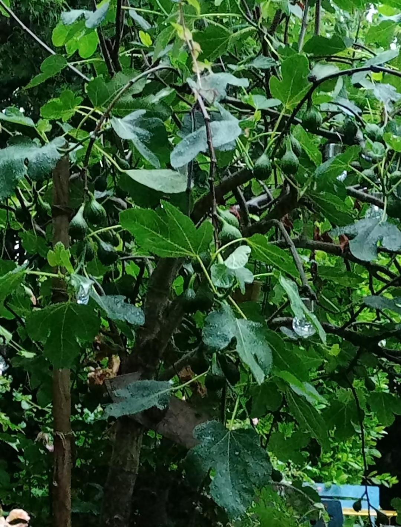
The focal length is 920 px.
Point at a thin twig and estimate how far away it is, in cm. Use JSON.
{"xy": [212, 164], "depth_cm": 116.8}
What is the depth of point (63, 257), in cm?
126.5
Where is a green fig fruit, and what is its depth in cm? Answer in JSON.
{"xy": [289, 161], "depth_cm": 139.2}
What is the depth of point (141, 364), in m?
1.75
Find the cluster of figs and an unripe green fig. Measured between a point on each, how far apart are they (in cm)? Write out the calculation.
Cluster of figs: pixel (81, 231), depth ≈ 134.8 cm
Unripe green fig: pixel (78, 225), depth ≈ 134.4 cm
Offset in the image plane ≈ 0.9 cm
Depth offset = 134.8 − 134.4 = 0.4 cm
Straight-line distance = √(offset in the image plane² + depth offset²) = √(0.9² + 0.4²) = 1.0 cm
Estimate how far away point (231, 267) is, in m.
1.13
